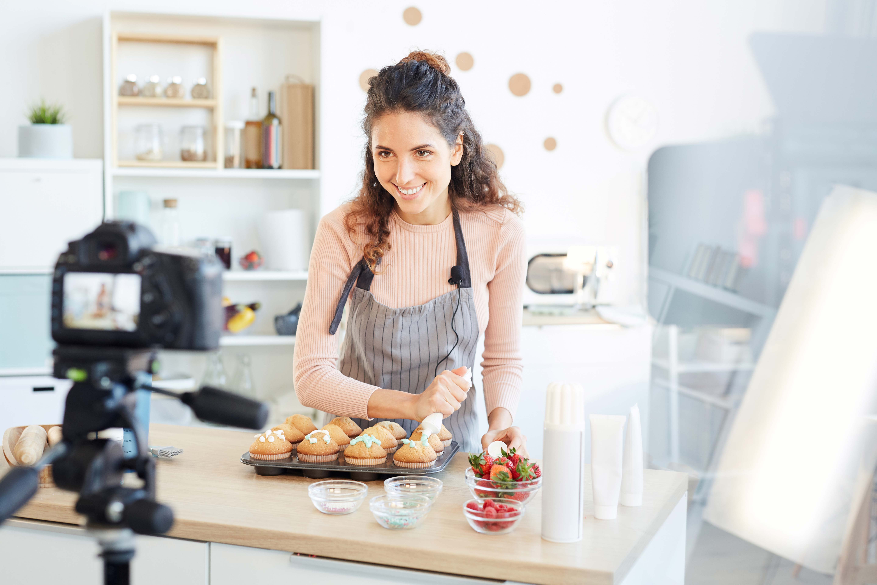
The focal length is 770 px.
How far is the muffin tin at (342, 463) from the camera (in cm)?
138.5
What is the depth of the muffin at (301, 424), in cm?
149.6
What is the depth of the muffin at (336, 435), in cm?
144.6
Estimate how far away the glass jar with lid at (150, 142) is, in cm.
307.6
